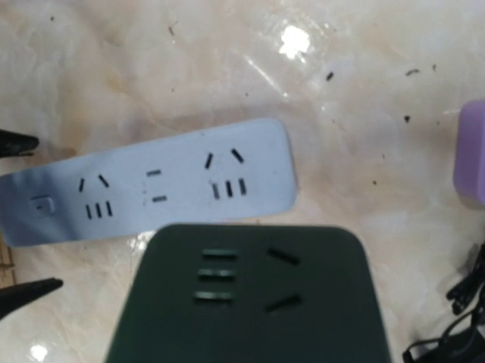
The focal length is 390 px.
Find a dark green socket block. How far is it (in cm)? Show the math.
Location: (223, 294)
Opposite edges: (130, 294), (374, 294)
Span in the image = 374 - 130 = 244 px
Actual span ~ 4.9 cm
Depth = focal length * actual span / span in the image = 390 * 4.9 / 244 = 7.8 cm
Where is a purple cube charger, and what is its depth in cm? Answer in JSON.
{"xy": [468, 178], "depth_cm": 16.4}
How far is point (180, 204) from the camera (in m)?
0.183
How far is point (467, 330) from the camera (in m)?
0.191
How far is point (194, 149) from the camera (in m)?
0.177
